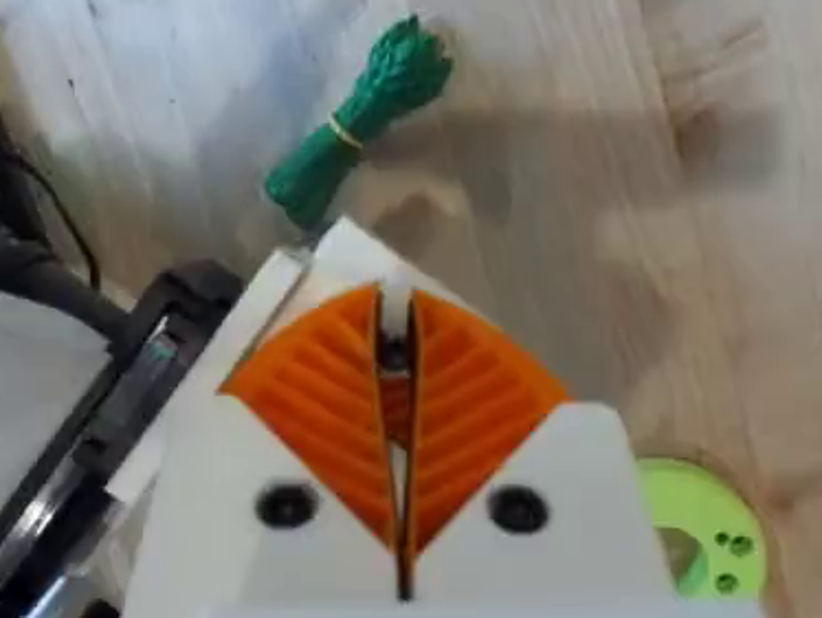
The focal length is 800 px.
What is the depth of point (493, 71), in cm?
35.2
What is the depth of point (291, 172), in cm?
35.1
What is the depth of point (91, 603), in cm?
22.9
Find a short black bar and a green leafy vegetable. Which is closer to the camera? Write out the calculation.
Short black bar: pixel (89, 473), depth ≈ 19.5 cm
Green leafy vegetable: pixel (354, 106), depth ≈ 34.0 cm
Comparison: 19.5 < 34.0
Answer: short black bar
